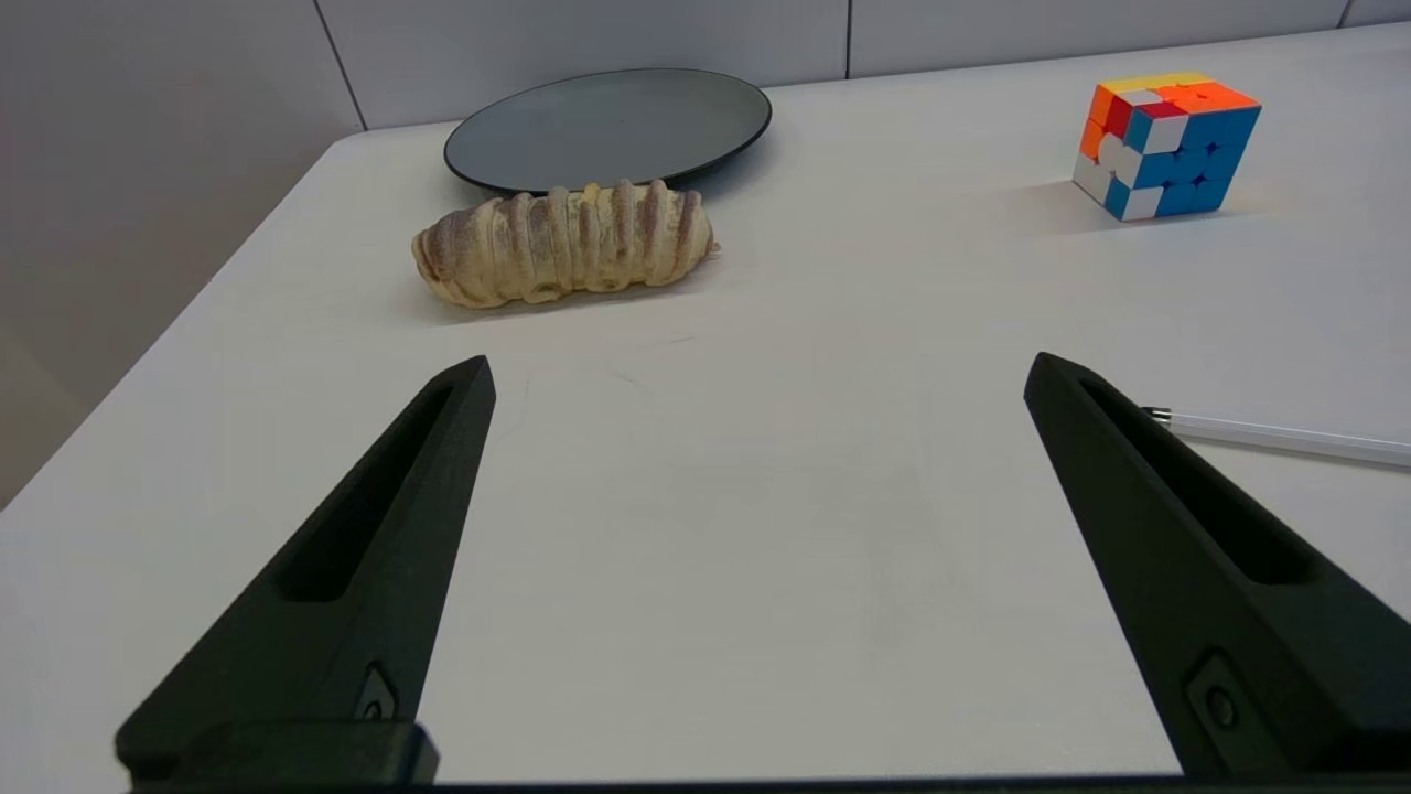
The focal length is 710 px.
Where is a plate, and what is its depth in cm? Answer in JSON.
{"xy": [639, 125], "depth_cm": 52.0}
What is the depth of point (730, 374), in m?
0.311
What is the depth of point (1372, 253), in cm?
34.1
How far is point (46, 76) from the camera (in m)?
0.543
